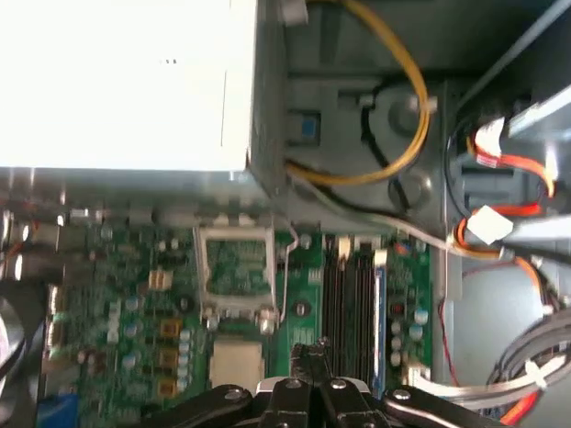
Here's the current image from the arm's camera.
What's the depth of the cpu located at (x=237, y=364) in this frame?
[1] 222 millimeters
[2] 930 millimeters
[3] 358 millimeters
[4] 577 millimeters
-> 1
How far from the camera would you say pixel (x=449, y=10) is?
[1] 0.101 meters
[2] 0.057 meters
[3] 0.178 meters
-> 3
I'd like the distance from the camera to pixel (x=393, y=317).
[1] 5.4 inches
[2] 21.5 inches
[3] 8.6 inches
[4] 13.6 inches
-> 3
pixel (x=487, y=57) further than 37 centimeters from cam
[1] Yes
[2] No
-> 2
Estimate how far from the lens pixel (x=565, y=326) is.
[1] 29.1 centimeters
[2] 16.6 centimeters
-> 2
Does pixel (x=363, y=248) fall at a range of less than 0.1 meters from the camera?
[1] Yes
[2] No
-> 2
